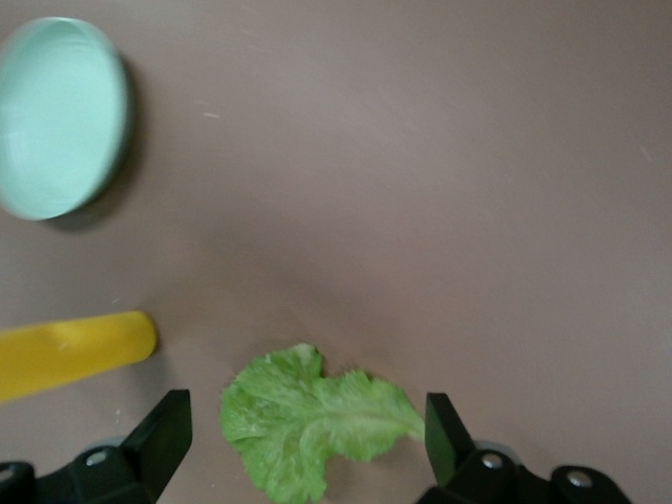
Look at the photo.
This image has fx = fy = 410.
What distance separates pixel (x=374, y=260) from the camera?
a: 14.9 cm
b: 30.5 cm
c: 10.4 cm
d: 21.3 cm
b
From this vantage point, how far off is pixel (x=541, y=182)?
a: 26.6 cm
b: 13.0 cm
a
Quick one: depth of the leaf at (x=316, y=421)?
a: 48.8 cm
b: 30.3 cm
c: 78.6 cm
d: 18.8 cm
b
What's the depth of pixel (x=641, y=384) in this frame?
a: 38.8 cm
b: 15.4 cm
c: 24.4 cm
c
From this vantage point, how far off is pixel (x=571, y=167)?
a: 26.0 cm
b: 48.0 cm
a
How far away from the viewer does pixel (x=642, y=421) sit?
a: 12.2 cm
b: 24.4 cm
b
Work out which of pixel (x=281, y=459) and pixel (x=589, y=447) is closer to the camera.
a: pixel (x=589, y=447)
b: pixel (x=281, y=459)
a
